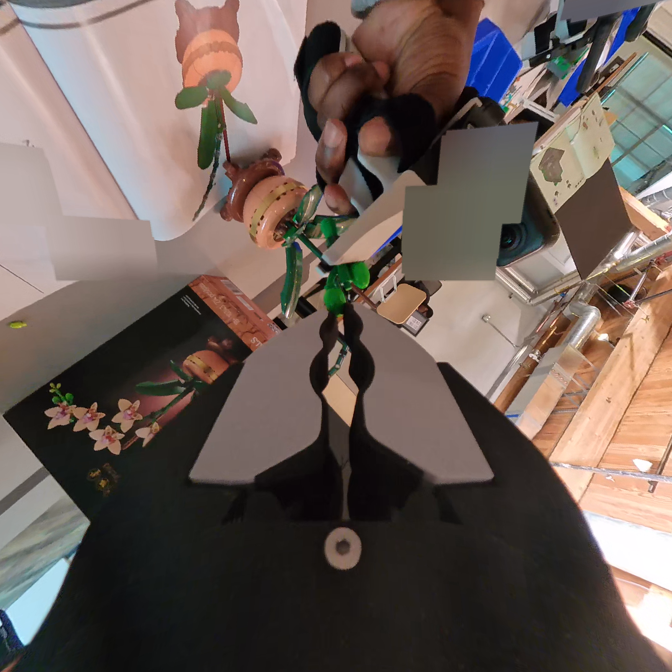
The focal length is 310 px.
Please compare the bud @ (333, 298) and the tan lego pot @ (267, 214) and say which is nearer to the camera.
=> The bud.
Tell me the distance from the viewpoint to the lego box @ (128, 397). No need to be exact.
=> 14 inches.
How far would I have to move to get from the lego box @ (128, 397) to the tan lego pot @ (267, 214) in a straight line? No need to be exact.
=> 10 inches.
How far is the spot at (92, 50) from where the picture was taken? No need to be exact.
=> 7 inches.
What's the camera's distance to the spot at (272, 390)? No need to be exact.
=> 3 inches.
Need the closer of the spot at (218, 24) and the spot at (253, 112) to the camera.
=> The spot at (218, 24).
